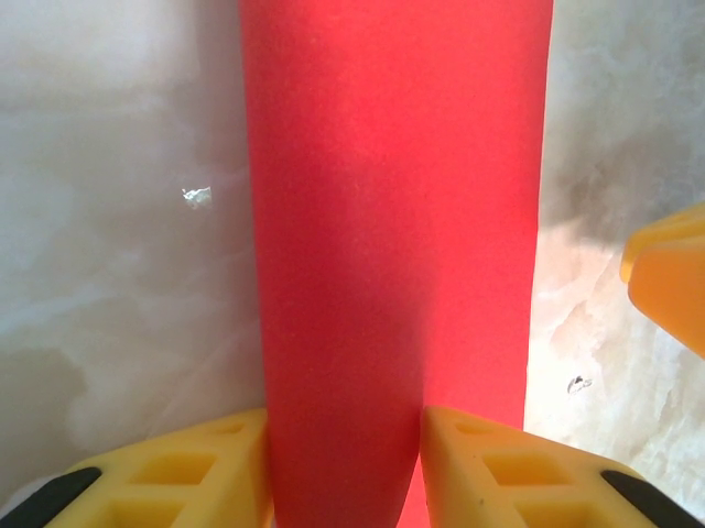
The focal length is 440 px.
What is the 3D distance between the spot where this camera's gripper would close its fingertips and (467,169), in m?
0.06

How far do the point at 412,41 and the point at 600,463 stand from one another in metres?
0.08

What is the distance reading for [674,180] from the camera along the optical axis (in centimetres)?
15.7

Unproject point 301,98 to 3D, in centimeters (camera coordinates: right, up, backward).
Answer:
(-0.7, 2.8, -7.1)

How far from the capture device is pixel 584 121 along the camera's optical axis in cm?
12.6

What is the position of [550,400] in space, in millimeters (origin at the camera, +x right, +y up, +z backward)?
(68, -44, -143)

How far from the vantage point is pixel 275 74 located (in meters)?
0.07

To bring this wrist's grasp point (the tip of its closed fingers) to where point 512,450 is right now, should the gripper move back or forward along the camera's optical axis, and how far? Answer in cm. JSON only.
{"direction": "back", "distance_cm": 2.4}

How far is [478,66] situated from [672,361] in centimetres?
16.6

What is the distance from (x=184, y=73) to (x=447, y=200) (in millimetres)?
58

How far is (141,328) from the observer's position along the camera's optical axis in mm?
76

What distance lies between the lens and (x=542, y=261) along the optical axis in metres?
0.13

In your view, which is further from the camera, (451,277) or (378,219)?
(451,277)

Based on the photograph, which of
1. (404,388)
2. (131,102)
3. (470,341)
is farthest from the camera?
(470,341)

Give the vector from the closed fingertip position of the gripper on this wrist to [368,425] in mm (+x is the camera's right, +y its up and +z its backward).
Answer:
(4, 4, 10)

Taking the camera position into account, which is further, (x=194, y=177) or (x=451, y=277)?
(x=451, y=277)

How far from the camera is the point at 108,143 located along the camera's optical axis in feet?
0.23

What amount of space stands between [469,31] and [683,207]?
0.13m

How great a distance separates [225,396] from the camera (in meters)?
0.09

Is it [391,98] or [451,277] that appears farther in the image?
[451,277]

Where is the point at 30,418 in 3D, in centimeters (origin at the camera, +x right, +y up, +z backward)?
(-5.2, -2.5, -7.0)

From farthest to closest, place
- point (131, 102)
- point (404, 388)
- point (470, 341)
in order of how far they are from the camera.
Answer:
point (470, 341), point (404, 388), point (131, 102)

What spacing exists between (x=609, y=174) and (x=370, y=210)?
0.327 feet

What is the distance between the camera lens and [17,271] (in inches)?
2.59

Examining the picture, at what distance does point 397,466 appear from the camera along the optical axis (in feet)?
0.29

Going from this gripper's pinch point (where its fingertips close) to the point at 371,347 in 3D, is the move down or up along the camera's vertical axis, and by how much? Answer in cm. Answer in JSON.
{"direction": "up", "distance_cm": 1.9}

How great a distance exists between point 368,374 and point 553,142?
0.282 ft
